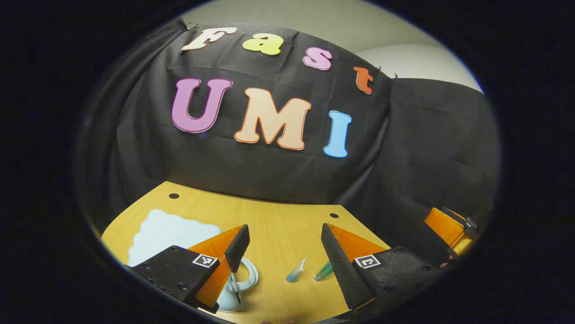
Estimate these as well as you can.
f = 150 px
The depth of the point at x=237, y=116 is 563 millimeters.
From the viewpoint of this photo, the wooden table seen at x=274, y=225 is 517 millimeters away.
The depth of the point at x=371, y=114 is 708 millimeters.
The camera's distance to the point at x=380, y=243 comes out to 439 millimeters.
Of the two, the point at x=305, y=269 and the point at x=324, y=203, the farther is the point at x=324, y=203.
distance from the point at x=380, y=243 to the wooden table seen at x=274, y=225 is roughly 478 millimeters
From the look of it, the point at x=286, y=83 is 570 millimeters from the camera.
The distance from the point at x=324, y=203 to the point at x=371, y=114 is 671 millimeters.
